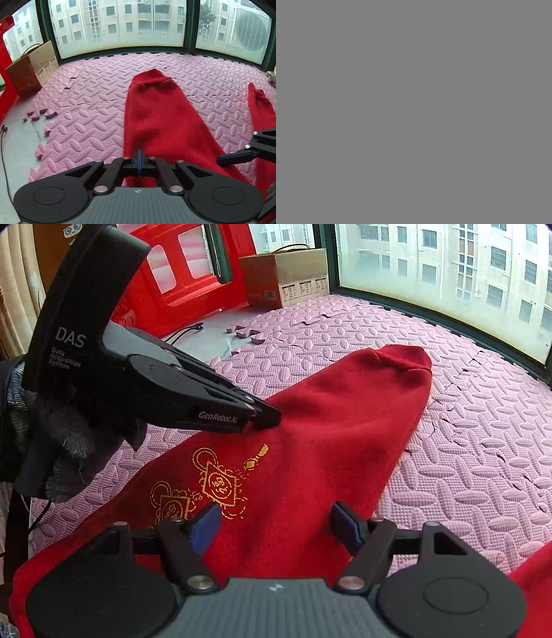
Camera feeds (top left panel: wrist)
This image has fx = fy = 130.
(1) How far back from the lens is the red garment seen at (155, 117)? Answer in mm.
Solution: From where the picture was taken, the red garment seen at (155, 117) is about 204 mm away.
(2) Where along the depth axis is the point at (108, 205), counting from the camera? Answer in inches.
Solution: Along the camera's viewing axis, the point at (108, 205) is 1.9 in out.
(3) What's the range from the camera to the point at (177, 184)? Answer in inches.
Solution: The z-distance from the camera to the point at (177, 184) is 2.5 in.
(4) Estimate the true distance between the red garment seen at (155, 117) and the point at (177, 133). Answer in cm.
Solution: The estimated distance from the point at (177, 133) to the red garment seen at (155, 117) is 4.4 cm.
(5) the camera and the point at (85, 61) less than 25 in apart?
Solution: yes
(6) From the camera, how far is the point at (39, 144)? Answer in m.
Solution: In camera coordinates, the point at (39, 144) has a depth of 0.192 m.
